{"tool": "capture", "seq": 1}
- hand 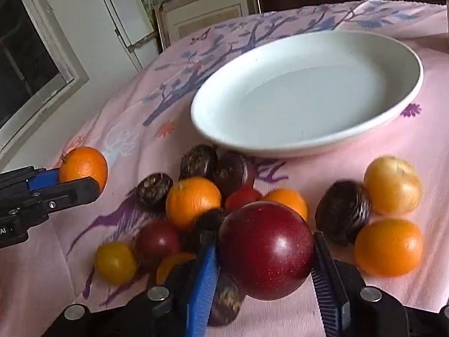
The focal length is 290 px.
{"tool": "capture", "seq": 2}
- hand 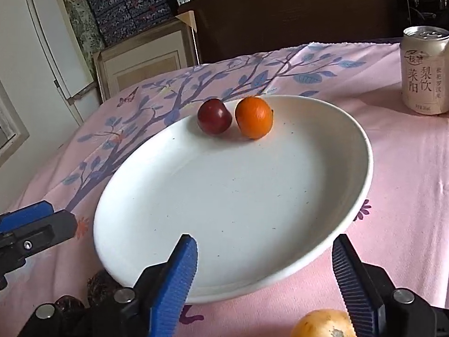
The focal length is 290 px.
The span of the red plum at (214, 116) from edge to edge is 1.5 inches.
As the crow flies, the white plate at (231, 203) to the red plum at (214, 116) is 4.6 inches.
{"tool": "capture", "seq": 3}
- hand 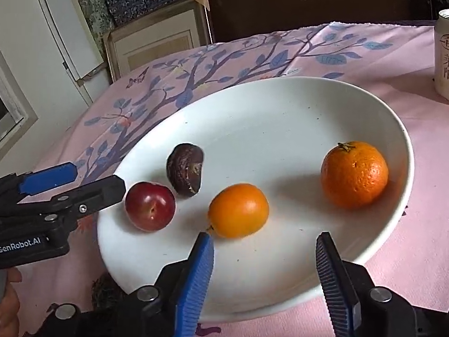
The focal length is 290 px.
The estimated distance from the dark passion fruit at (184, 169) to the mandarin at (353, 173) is 5.1 inches.
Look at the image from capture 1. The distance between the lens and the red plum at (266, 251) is 3.8 inches.
